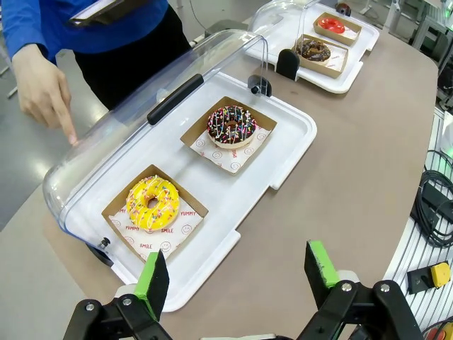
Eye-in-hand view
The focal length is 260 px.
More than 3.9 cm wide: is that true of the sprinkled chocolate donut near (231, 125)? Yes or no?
yes
